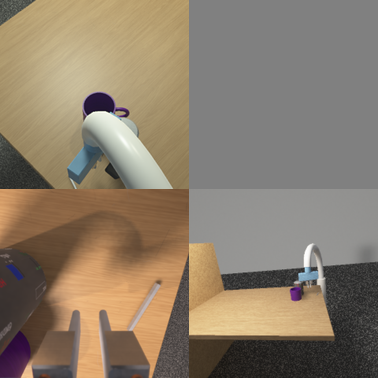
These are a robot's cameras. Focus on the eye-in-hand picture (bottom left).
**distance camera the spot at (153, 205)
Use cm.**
15.6 cm

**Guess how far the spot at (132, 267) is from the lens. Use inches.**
6.7 in

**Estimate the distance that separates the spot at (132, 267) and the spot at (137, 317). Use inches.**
2.3 in

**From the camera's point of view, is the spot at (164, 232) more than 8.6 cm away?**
Yes

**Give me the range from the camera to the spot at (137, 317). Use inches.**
7.1 in

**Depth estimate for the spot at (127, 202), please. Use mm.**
154 mm

